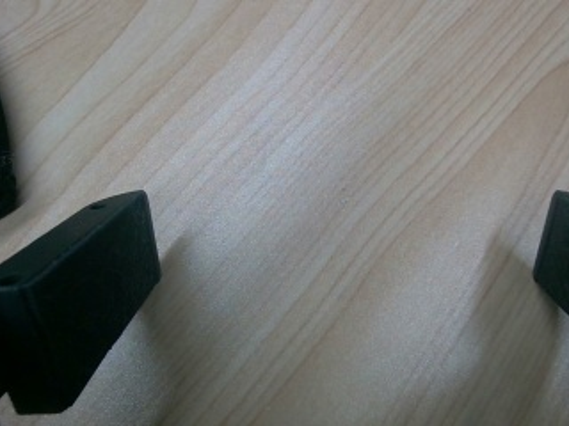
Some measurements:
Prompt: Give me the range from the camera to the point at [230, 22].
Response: 13.0 centimetres

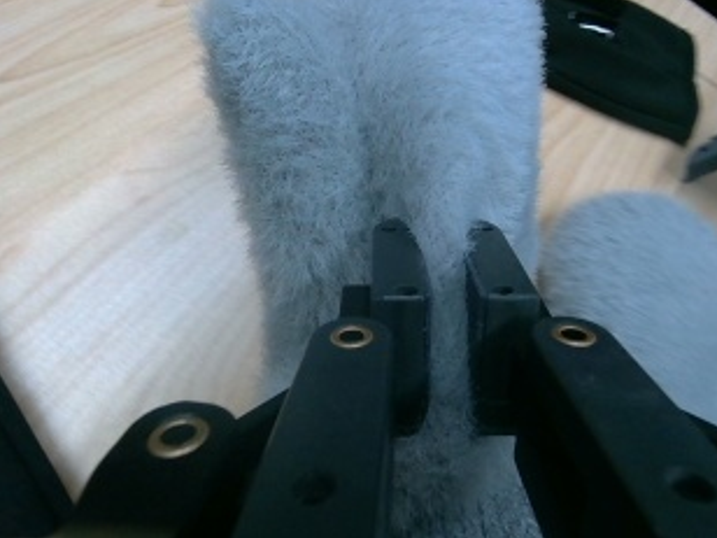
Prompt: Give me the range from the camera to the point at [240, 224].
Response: 19.9 centimetres

